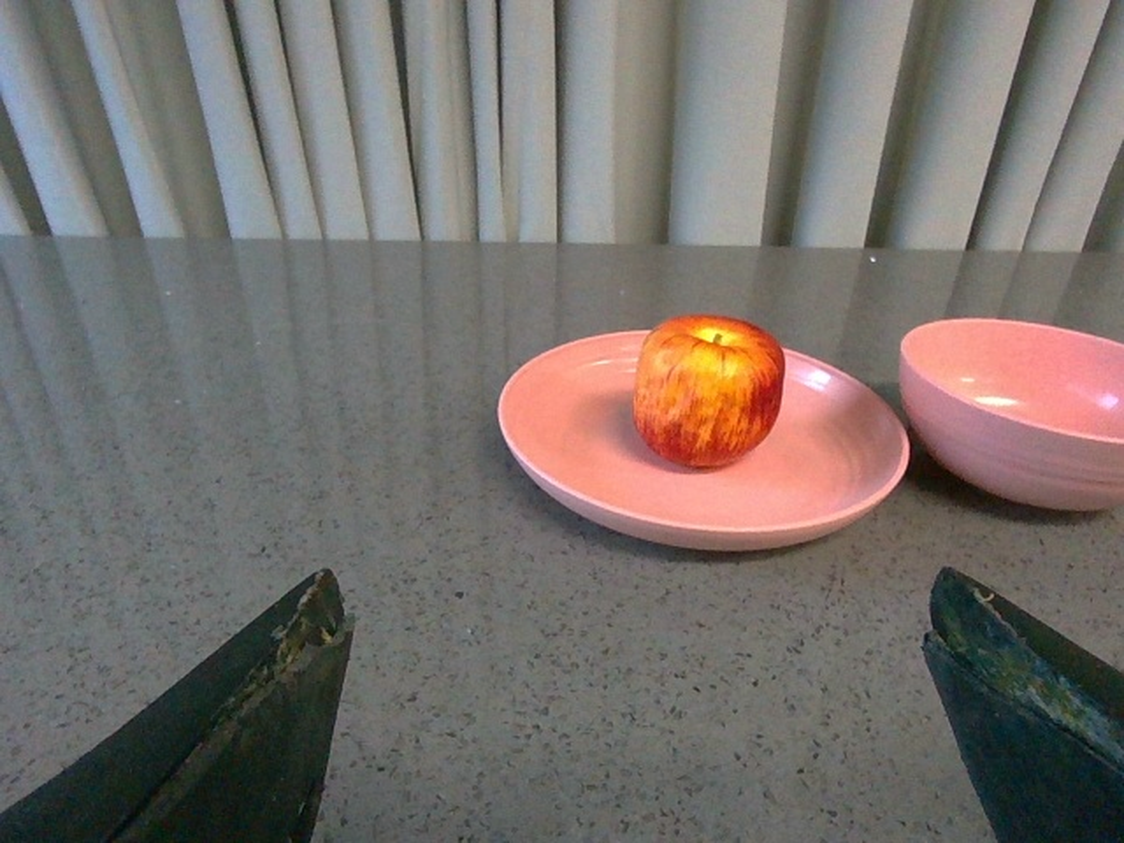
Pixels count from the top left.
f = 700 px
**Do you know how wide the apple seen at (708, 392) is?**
Close to 6.6 centimetres.

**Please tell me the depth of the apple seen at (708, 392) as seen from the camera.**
About 29.9 centimetres from the camera.

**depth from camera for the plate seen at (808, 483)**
That's 32.7 centimetres.

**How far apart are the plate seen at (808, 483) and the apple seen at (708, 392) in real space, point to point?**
Straight line: 7.2 centimetres.

